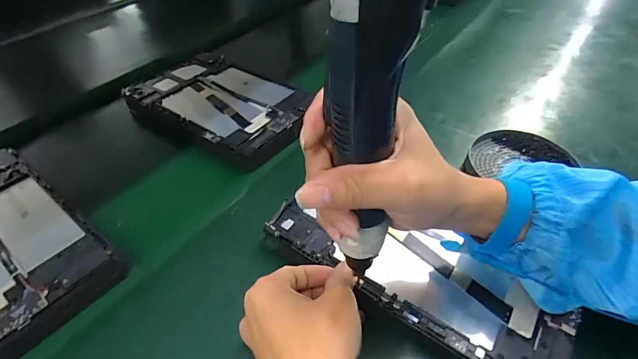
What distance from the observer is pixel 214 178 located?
1.398 ft

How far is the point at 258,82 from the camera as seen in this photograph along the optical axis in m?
0.53

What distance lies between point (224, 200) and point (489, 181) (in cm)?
26.2

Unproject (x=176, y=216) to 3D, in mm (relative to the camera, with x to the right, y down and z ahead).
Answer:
(-149, 39, 394)

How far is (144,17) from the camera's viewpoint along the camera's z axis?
0.85 m

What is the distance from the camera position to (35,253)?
32.5cm

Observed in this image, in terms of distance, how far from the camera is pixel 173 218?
0.39 meters

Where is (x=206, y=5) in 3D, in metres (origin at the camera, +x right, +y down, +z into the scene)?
(-0.269, -0.416, 0.899)

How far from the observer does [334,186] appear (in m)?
0.20

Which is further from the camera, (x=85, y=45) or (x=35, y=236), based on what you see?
(x=85, y=45)

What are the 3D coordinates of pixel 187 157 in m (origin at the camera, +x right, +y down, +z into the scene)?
(-0.159, -0.026, 0.453)

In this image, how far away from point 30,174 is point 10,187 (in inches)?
0.85

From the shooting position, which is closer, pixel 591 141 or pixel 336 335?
pixel 336 335

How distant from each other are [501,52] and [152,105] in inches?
31.37

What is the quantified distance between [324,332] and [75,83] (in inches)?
42.18

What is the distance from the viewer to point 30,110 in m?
1.01

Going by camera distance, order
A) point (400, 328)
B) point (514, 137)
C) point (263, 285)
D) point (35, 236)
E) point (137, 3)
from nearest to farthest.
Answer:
point (263, 285), point (400, 328), point (35, 236), point (514, 137), point (137, 3)

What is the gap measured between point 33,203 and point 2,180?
0.199 feet

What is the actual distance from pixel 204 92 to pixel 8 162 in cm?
23.3

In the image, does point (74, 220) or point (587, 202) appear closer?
point (587, 202)

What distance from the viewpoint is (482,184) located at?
248 mm

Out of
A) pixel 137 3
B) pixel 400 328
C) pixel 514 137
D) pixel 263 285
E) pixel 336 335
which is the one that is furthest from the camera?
pixel 137 3

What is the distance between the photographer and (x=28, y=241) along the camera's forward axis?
0.34m
